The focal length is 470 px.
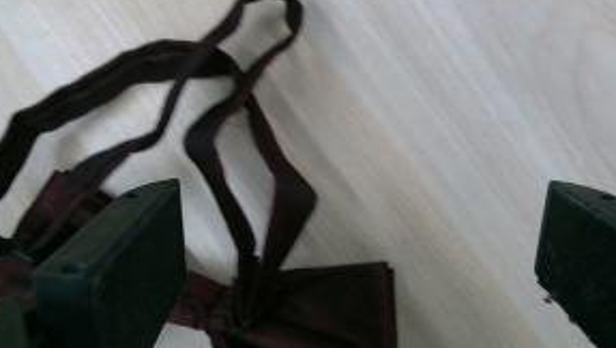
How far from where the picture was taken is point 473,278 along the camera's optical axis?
14.4 centimetres

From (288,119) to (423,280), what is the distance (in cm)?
6.7

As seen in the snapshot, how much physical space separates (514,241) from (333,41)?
85mm

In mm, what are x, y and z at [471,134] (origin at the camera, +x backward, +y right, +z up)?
(-146, 51, 13)

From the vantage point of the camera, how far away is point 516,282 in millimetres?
143

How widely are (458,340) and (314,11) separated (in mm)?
114

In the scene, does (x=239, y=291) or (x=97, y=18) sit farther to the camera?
(x=97, y=18)

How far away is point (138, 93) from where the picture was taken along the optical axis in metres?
0.155

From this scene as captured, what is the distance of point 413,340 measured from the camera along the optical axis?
14.5cm

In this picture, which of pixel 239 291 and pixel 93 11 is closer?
pixel 239 291

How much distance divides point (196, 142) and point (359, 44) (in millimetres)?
61

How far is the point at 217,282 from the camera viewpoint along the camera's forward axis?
0.463ft

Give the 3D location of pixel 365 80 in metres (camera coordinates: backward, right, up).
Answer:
(-0.149, 0.019, 0.030)

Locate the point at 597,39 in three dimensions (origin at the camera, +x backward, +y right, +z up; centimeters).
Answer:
(-14.3, 9.1, 4.2)

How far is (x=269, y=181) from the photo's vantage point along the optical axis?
150mm

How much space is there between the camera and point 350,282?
0.142 m

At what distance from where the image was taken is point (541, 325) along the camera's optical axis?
0.142 metres

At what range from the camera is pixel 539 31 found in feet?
0.475

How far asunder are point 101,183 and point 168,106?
0.032 m

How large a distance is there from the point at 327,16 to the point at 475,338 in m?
0.112
